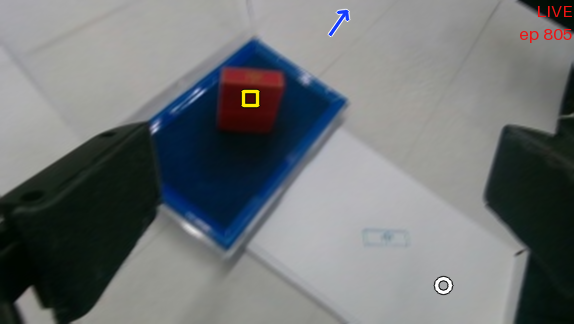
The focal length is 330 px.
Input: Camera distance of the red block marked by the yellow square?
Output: about 0.176m
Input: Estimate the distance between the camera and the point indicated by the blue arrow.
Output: about 0.315m
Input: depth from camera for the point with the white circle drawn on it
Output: about 0.196m
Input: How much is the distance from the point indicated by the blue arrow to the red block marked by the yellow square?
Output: about 0.193m
